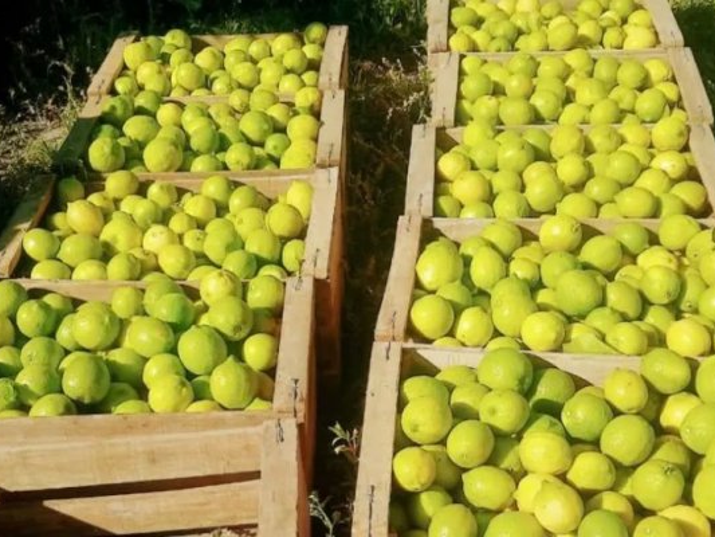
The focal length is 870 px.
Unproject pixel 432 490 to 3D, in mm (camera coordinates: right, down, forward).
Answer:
(214, 632, 2488)

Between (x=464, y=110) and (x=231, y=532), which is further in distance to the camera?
(x=464, y=110)

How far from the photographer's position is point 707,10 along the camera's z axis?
21.6 feet

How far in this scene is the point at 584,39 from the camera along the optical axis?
16.0 ft

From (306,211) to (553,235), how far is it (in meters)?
1.02

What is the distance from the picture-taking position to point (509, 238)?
3.29 meters

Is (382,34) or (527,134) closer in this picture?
(527,134)

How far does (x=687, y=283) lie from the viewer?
315cm

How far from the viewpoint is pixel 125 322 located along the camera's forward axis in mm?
3133

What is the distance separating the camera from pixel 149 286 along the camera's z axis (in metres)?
3.18

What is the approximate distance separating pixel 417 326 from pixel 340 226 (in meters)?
0.94

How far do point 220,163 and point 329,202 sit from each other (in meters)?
0.76

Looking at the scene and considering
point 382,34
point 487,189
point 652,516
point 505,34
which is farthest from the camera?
point 382,34

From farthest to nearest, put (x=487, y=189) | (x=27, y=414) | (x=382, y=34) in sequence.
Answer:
(x=382, y=34)
(x=487, y=189)
(x=27, y=414)

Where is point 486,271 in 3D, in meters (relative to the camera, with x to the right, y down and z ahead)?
(0.47, 0.01, 3.17)

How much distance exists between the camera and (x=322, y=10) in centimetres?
682

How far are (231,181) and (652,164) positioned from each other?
6.03 feet

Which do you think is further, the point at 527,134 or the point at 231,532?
the point at 527,134

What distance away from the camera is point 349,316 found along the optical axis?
4.12 m

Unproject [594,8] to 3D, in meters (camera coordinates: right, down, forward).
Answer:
(1.39, -1.52, 5.13)

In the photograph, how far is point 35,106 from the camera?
5.98m

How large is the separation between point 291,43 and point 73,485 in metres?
2.98

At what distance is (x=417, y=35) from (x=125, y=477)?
4.71 meters
